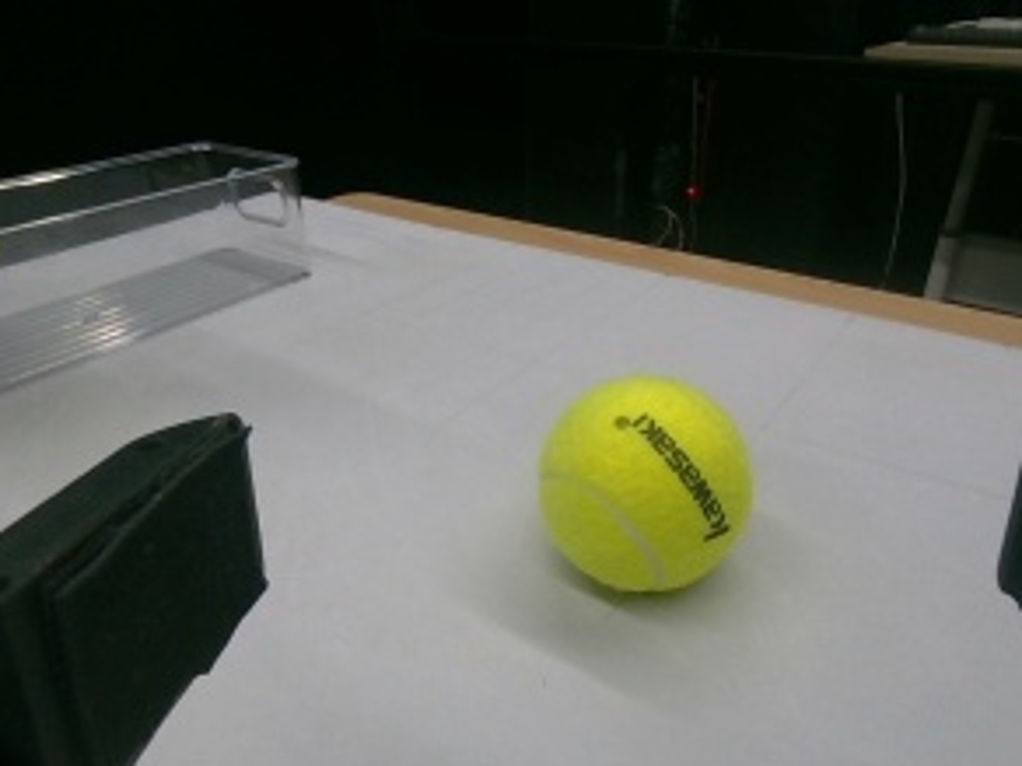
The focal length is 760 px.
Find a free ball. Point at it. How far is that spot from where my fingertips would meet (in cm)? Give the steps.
Where the fingertips would meet: pixel (625, 464), depth ≈ 11.2 cm
Free ball: pixel (642, 484), depth ≈ 20.7 cm
Ahead = object depth - fingertip depth = 20.7 - 11.2 = 9.5 cm
Right of the fingertips ≈ 1.2 cm
Down from the fingertips ≈ 1.1 cm
Distance = √(ahead² + right² + down²) = √(9.5² + 1.2² + 1.1²) = 9.6 cm
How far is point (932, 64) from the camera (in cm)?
107.3
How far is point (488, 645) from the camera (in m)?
0.223
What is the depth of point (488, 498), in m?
0.285
